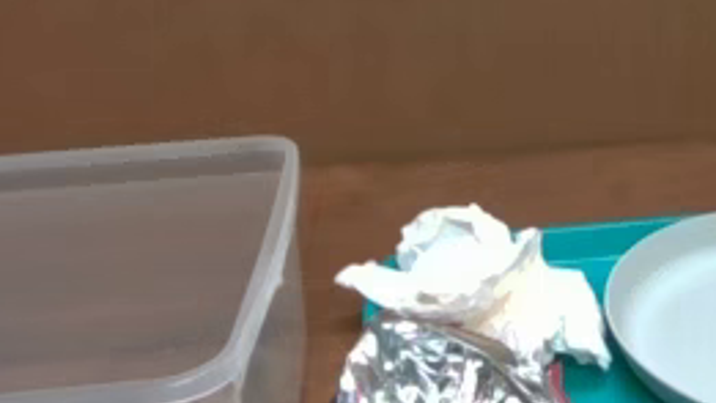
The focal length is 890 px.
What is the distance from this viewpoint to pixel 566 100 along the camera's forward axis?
0.603 metres

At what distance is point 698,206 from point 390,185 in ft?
0.655

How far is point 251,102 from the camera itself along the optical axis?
2.080ft

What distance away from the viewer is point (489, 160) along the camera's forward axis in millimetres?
615

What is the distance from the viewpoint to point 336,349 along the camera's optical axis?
0.434 meters

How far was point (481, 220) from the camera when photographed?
42.5 centimetres

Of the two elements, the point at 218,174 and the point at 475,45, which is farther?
the point at 475,45

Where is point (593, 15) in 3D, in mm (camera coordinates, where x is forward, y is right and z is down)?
(577, 155, -123)

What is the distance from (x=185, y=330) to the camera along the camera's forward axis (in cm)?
44.6

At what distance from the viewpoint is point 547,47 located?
1.937 feet

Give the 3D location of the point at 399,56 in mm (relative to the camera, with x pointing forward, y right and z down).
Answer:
(605, 30, -96)

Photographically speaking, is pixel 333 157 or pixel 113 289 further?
pixel 333 157

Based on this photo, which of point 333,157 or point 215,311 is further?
point 333,157

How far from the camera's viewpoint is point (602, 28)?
0.580 metres

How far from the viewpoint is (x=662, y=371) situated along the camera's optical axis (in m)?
0.371

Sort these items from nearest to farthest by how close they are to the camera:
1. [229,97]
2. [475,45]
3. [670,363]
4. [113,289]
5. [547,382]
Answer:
[547,382]
[670,363]
[113,289]
[475,45]
[229,97]

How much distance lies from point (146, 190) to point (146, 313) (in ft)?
0.213

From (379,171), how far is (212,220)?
216mm

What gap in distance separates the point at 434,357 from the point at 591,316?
0.293 feet

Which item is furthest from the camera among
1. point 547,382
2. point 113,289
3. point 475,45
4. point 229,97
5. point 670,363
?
point 229,97

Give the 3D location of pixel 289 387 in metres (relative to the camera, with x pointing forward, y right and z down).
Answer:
(0.371, -0.027, 0.077)

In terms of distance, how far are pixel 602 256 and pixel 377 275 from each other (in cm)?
12.5
